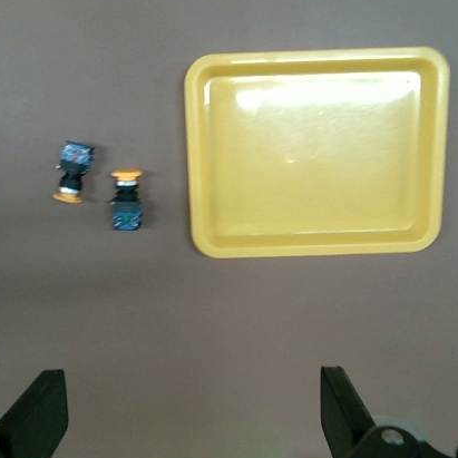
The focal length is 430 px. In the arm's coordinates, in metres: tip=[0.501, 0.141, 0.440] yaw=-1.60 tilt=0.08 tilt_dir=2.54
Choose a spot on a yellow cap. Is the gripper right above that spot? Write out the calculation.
Yellow cap: at (126, 174)
Where the gripper would land: (224, 203)
Offset right in the picture ≈ -0.127 m
Offset up in the picture ≈ 0.044 m
Picture right, in the arm's axes = (cos(yaw), sin(yaw)) = (cos(-1.60), sin(-1.60)) = (-0.029, -1.000)
Picture up, in the arm's axes = (-sin(yaw), cos(yaw)) = (1.000, -0.029)
Move = offset right * picture right + offset up * picture up = -0.127 * (-0.029, -1.000) + 0.044 * (1.000, -0.029) = (0.048, 0.126) m
New position = tip + move = (0.501, 0.141) + (0.048, 0.126) = (0.549, 0.267) m
Distance to move = sqrt(0.048^2 + 0.126^2) = 0.135 m
Lined up (within 0.02 m)? 0.135 >= 0.02, so no
